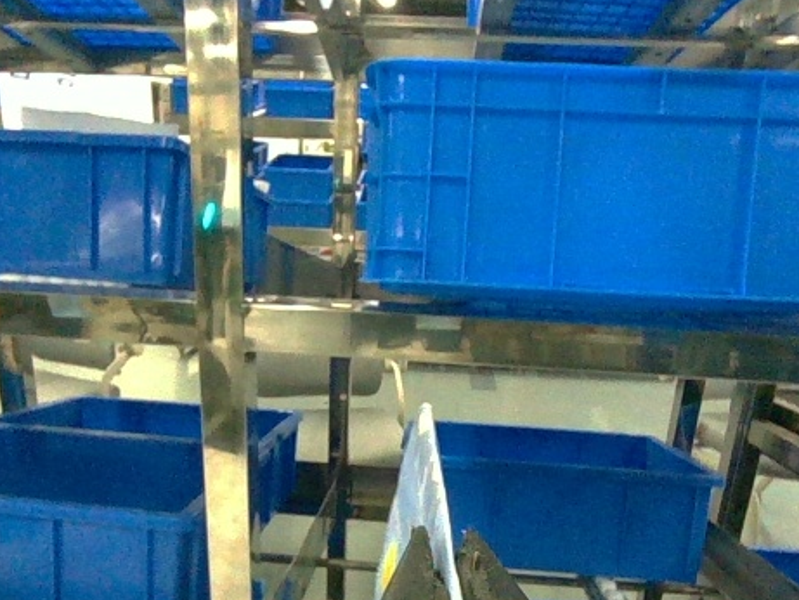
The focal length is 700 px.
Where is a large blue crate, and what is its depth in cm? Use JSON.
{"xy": [583, 186], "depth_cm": 50.3}
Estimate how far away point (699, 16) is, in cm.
83.1
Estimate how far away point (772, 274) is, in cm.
50.4
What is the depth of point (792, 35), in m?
0.926
